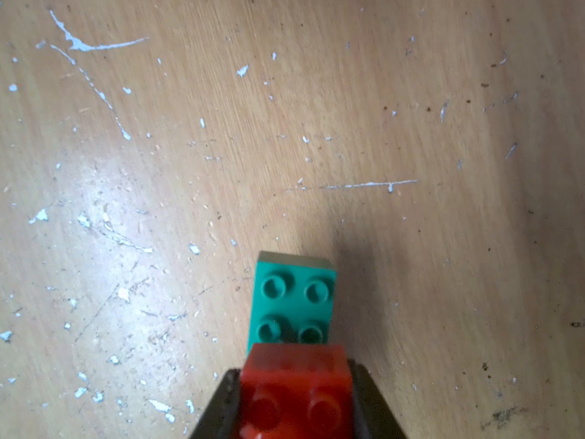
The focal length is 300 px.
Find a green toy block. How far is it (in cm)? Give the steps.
Location: (293, 282)
Opposite edges: (252, 301), (331, 310)
Span in the image = sqrt((331 - 252)^2 + (310 - 301)^2) = 80 px
True span ≈ 2.8 cm
Distance from the camera = focal length * true span / span in the image = 300 * 2.8 / 80 = 10.5 cm
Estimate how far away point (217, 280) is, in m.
0.19
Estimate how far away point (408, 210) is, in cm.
19.0
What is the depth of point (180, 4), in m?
0.18
